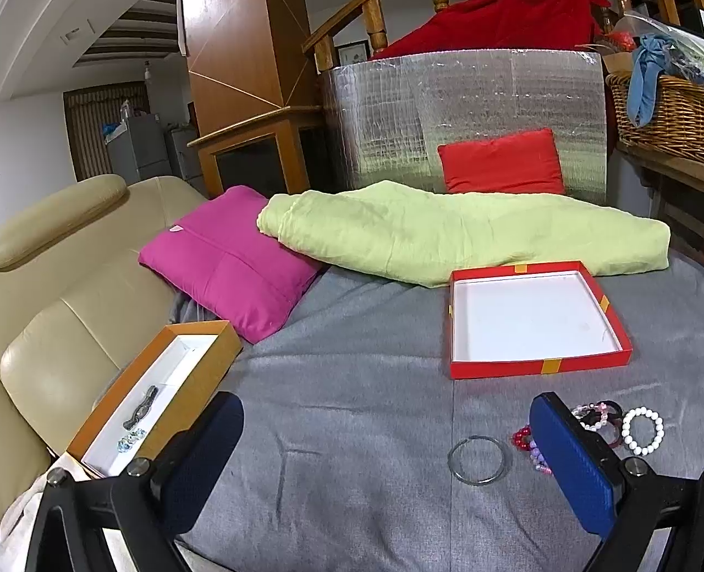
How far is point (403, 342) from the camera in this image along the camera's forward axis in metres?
0.528

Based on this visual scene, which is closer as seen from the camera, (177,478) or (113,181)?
(177,478)

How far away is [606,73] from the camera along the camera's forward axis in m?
0.716

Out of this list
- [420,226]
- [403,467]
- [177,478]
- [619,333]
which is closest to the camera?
[177,478]

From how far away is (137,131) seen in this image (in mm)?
3294

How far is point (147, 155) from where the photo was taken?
11.505 ft

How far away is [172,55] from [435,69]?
486.9 cm

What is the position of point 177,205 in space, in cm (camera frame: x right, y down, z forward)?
(-58.6, -26.7, 99.9)

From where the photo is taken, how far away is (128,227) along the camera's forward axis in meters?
0.786

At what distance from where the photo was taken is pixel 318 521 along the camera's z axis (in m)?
0.298

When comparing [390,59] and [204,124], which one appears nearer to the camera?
[390,59]

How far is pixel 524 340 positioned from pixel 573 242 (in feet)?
0.954

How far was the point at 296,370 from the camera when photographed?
0.521 m

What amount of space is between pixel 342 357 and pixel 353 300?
167 millimetres

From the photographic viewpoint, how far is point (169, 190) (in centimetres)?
101.7

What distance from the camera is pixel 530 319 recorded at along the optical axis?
1.608 feet

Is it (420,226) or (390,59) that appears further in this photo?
(390,59)

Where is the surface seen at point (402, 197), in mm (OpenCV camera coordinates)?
(135, -242, 890)

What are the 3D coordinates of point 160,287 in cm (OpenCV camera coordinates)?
(-45.8, 0.1, 71.3)

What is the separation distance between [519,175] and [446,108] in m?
0.345

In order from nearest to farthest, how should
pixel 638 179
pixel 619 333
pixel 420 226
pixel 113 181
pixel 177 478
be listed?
pixel 177 478 < pixel 619 333 < pixel 420 226 < pixel 113 181 < pixel 638 179

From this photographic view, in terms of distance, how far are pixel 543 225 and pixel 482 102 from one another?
0.612 meters

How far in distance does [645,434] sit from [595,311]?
0.256 m
